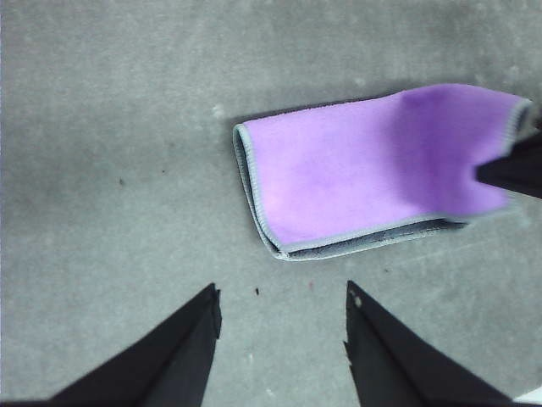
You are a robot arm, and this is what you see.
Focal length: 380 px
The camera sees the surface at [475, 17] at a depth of 37.9 cm.
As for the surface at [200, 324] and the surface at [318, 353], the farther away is the surface at [318, 353].
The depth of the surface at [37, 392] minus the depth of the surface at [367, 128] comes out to -7.2 cm.
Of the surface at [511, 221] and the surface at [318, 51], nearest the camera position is the surface at [318, 51].
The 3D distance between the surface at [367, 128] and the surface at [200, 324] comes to 25.4 cm.
